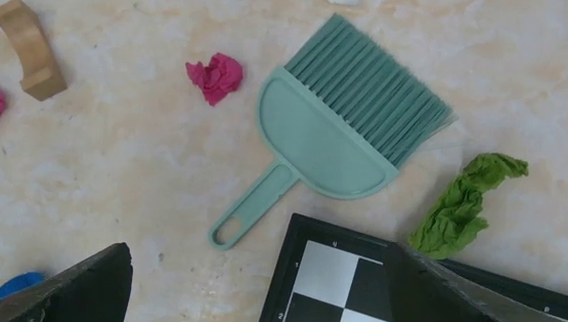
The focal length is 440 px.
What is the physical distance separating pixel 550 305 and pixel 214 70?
0.284 metres

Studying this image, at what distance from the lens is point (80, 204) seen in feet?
1.094

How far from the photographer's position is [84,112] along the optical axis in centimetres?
35.0

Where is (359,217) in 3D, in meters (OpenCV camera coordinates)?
(0.055, 0.042, 0.322)

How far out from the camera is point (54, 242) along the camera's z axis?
32.8 cm

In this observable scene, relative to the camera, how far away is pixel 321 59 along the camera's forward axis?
1.139 ft

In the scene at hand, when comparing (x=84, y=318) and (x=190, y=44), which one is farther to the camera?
(x=190, y=44)

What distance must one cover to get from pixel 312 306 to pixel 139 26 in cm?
25.8

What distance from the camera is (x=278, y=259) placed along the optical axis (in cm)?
29.9

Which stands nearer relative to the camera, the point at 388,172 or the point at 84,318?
the point at 84,318

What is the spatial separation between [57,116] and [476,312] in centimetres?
34.8

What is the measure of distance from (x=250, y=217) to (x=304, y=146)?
67 mm

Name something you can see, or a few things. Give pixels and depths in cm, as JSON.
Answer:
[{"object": "teal hand brush", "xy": [342, 132], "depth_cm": 33.0}]

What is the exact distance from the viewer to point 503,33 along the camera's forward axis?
0.348m

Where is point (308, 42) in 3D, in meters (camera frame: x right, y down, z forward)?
(0.019, -0.091, 0.352)

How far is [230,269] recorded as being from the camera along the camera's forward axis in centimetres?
31.8

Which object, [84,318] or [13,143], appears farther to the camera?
[13,143]

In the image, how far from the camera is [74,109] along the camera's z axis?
35.1 centimetres
